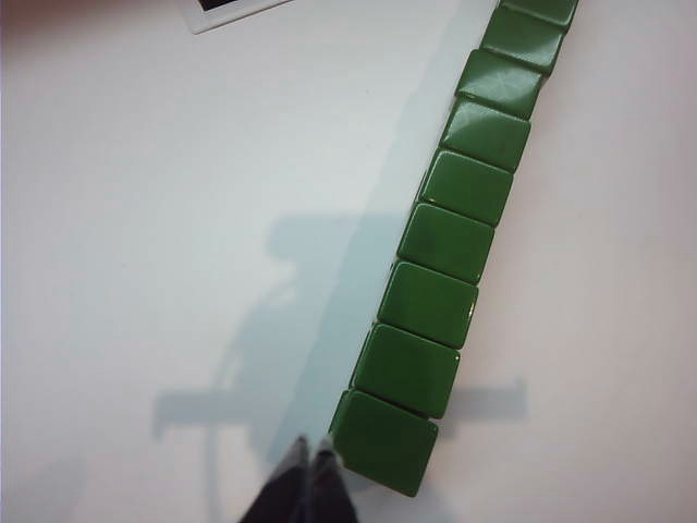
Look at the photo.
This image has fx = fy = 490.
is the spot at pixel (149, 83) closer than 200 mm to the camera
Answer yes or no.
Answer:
no
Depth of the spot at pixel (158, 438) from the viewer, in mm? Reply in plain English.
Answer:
Maybe 256 mm.
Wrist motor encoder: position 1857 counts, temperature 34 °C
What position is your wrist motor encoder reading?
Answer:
1857 counts
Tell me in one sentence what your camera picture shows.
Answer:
It shows a line of shiny green tiles on a pale surface, with the dark tips of a gripper at the bottom of the view.
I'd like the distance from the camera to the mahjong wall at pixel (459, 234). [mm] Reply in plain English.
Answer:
Roughly 250 mm.
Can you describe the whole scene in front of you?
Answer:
A row of glossy green tiles, laid edge to edge, runs diagonally across a smooth white surface. Shadows fall across the surface, and dark gripper tips show at the bottom edge. At the top, part of a white-edged object with a black area is just in view.
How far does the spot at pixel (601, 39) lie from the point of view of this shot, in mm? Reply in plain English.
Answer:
It's about 345 mm away.
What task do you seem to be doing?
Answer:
Possibly handling or lining up tiles
